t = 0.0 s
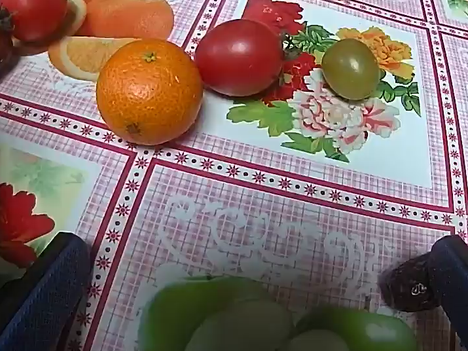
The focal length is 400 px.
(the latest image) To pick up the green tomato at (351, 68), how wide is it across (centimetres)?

About 2.3 cm.

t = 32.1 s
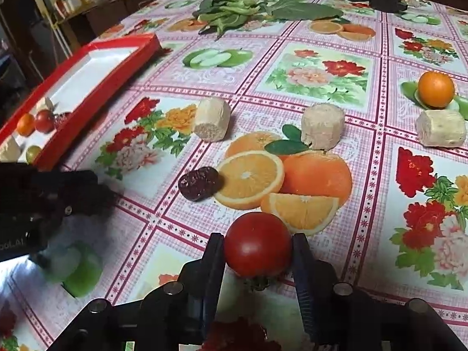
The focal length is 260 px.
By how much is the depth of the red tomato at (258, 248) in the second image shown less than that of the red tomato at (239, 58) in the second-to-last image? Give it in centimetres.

3.9 cm.

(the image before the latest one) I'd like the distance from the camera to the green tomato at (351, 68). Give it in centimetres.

About 15.7 cm.

